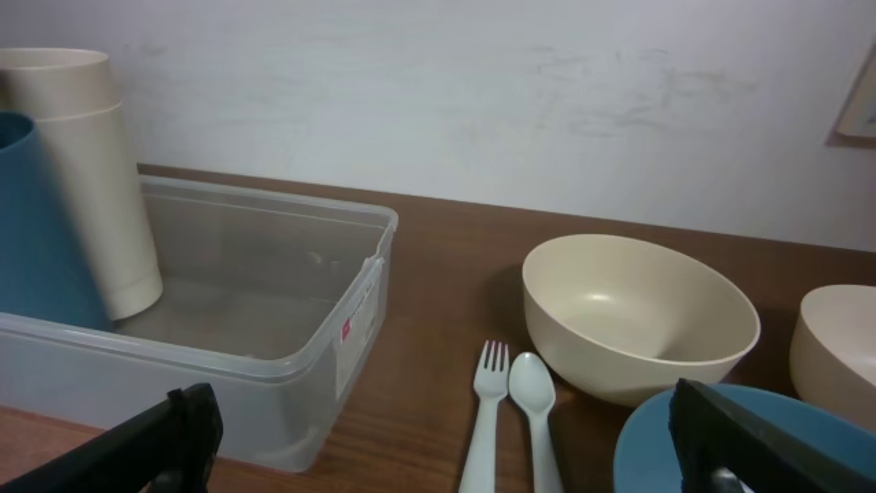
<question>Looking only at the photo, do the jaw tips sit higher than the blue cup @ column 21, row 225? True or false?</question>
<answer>False.</answer>
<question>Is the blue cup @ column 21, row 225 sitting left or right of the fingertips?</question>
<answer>Left, judging by the image.</answer>
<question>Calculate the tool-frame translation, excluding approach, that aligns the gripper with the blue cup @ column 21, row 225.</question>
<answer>The gripper should go 23.0 centimeters to the left and 2.0 centimeters down.</answer>
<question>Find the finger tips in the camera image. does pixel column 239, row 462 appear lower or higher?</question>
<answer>In the camera image, pixel column 239, row 462 appears lower than the finger tips.</answer>
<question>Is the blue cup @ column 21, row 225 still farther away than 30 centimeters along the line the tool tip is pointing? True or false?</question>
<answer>false</answer>
